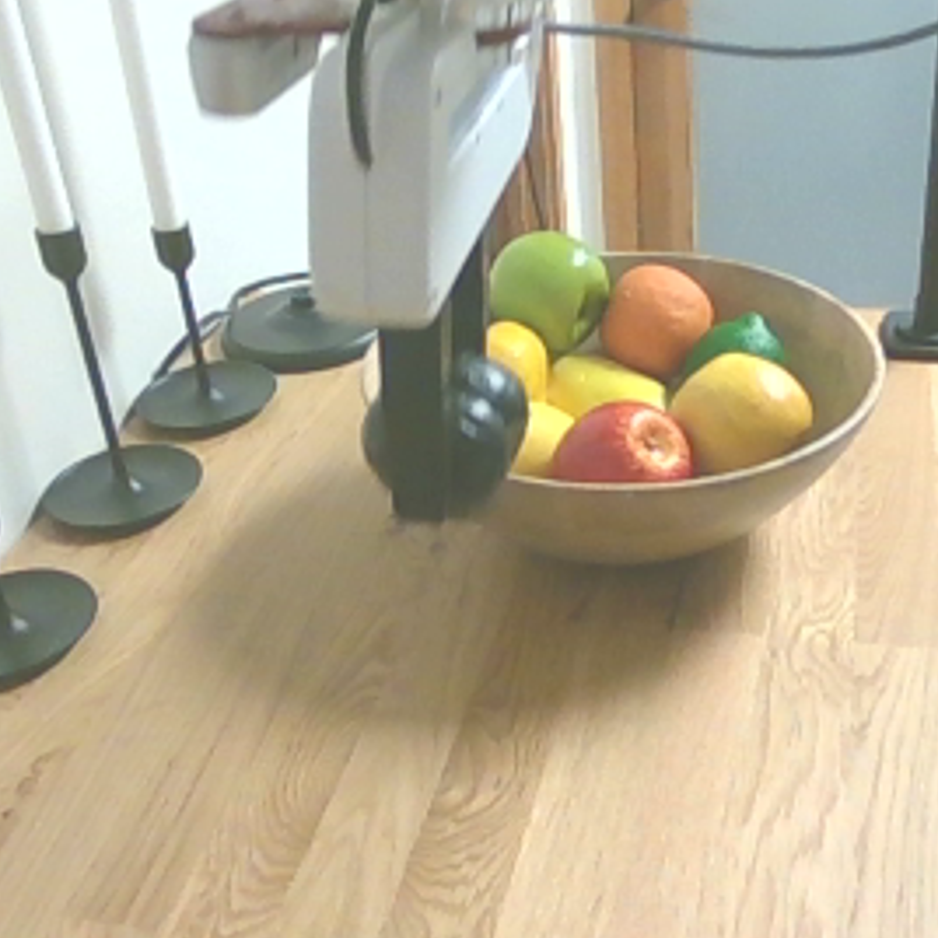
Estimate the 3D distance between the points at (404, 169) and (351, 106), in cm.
2.2
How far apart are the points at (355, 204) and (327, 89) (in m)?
0.032
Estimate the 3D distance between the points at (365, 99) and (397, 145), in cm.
1.6
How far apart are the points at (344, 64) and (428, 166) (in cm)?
3.5
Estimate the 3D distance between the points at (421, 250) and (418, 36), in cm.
5.9
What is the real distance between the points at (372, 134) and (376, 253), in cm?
3.3
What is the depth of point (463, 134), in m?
0.421
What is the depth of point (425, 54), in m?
0.373
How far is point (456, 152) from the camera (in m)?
0.412
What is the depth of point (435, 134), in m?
0.379
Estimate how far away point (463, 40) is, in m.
0.407
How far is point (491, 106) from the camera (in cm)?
46.4
